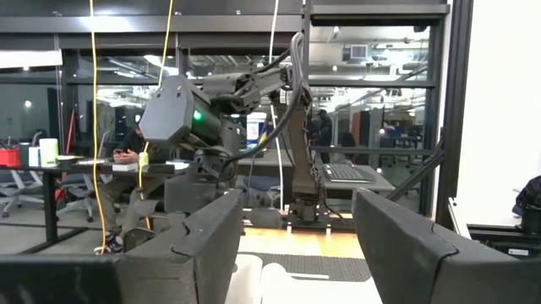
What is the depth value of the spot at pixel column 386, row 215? 7.7 cm
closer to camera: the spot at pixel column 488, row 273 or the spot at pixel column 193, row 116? the spot at pixel column 488, row 273
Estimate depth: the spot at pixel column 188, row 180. 30.1 cm
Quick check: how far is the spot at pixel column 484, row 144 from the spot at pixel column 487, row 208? 18.8 cm
